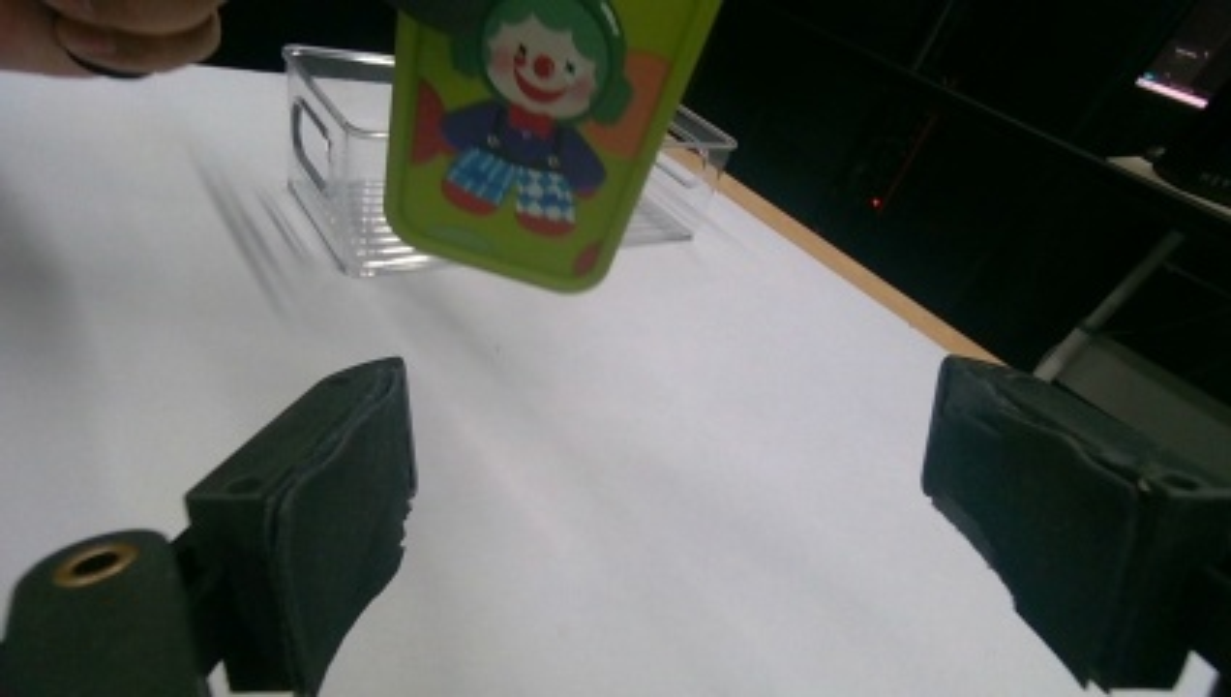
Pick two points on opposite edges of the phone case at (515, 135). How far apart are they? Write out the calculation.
True size ≈ 7.5 cm
Opposite edges: (390, 127), (656, 146)
Size in the image = √((656 - 390)² + (146 - 127)²) = 267 px
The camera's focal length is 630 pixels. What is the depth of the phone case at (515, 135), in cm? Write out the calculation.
Distance = focal length · true size / size in the image = 630 · 7.5 / 267 = 17.7 cm
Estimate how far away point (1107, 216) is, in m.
1.376
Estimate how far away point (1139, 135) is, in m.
1.286
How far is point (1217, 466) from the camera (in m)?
1.367
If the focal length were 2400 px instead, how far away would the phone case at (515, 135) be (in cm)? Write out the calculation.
Distance = focal length · true size / size in the image = 2400 · 7.5 / 267 = 67.4 cm
